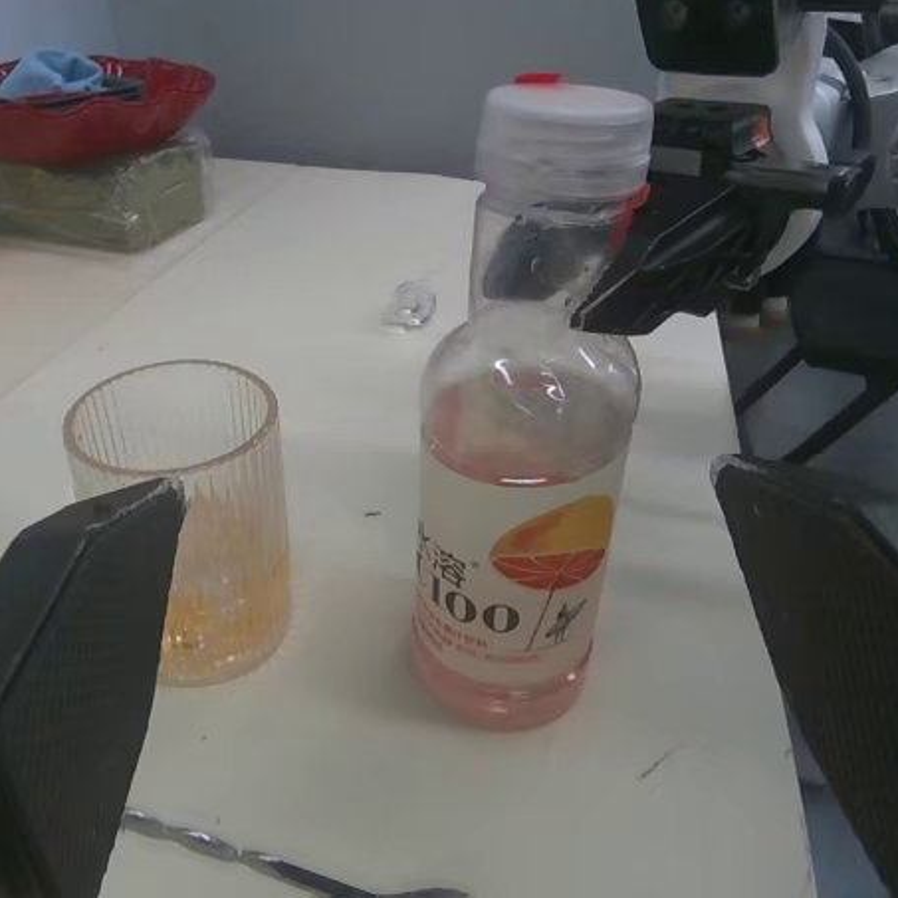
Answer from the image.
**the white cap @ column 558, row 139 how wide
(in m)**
0.039 m

